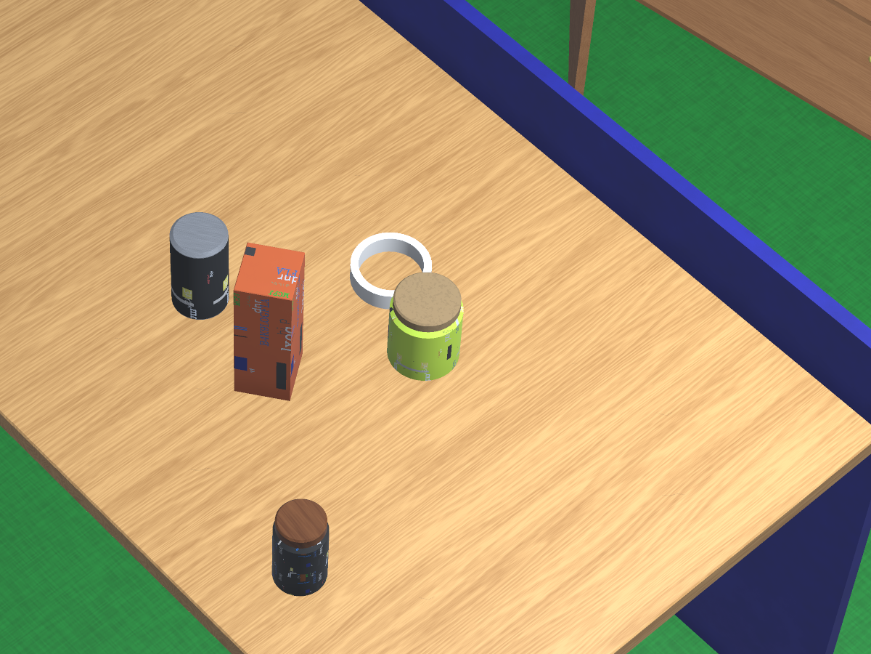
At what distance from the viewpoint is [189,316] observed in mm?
3451

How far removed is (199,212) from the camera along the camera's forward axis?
133.76 inches

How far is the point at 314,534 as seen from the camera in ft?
10.37

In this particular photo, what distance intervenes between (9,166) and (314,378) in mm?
474

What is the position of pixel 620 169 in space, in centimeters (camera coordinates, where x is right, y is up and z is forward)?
(21.7, 18.4, 352.3)

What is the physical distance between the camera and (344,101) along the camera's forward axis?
3670 millimetres

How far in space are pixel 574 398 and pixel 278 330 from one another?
1.182ft

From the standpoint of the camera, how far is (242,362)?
132.01 inches

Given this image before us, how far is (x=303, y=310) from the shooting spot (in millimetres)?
3366

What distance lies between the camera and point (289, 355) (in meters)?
3.33

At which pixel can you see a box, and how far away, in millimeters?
(268, 321), 3284 millimeters

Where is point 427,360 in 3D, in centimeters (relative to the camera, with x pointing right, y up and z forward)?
(-0.9, -3.7, 338.3)

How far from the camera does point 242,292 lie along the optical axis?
325.2 cm

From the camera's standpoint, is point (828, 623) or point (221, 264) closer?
point (221, 264)

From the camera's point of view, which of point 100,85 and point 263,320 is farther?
point 100,85

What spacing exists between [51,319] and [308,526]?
470 mm

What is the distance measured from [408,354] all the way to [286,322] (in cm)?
17.1

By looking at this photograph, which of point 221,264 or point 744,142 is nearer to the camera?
point 221,264
